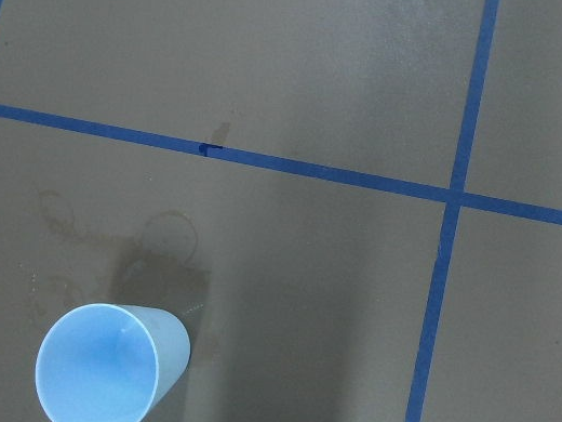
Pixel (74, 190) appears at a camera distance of 40 centimetres.
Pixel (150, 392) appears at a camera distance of 37 centimetres.
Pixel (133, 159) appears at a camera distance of 39 centimetres.
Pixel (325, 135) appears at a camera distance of 37 centimetres.
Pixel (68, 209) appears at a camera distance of 40 centimetres.
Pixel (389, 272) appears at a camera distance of 35 centimetres.
